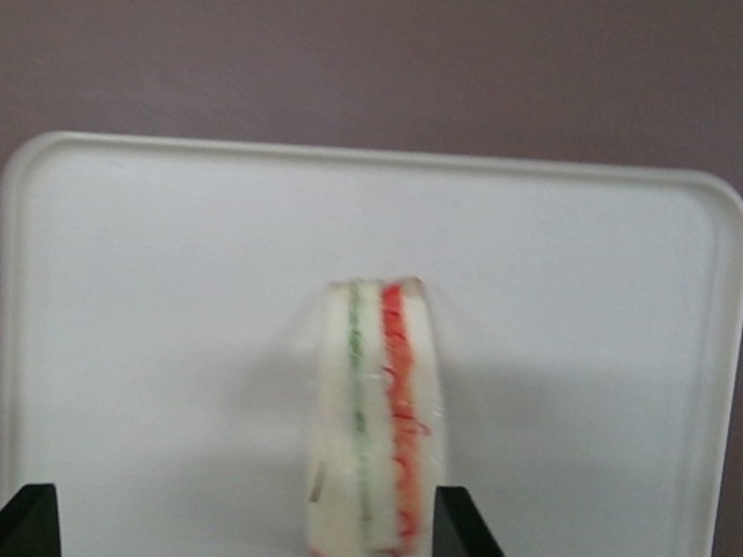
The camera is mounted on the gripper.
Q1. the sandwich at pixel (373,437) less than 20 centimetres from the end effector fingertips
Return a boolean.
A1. True

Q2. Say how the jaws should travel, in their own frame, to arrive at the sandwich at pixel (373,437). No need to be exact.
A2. 5 centimetres to the right, 3 centimetres down and 11 centimetres forward.

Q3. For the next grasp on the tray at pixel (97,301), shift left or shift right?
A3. Left.

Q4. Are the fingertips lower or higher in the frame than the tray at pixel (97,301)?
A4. Lower.

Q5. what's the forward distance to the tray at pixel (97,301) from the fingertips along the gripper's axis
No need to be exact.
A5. ~18 centimetres.

